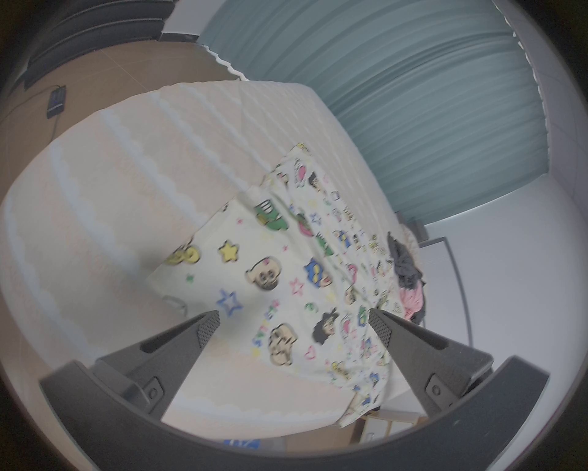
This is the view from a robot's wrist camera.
How far from the spot at x=171, y=223 is the spot at x=342, y=289? (Unit: centimetres) Digits only.
28.4
how much behind the spot at x=167, y=124 is the spot at x=247, y=93
(Unit: centimetres) Digits only.
15.1
Please tell me the depth of the spot at x=386, y=278 as seen from the camera. (Unit: centimetres) Digits only.
48.9
Looking at this photo, would you say the spot at x=202, y=231 is nearer to the camera than the spot at x=342, y=289? Write 1 for yes and 0 for no.
1
Next: the spot at x=171, y=223 or the spot at x=269, y=191, which is closer to the camera?
spot at x=171, y=223
How far off is the spot at x=202, y=231 from the spot at x=167, y=124? (Unit: centimetres) Digits only.
15.1
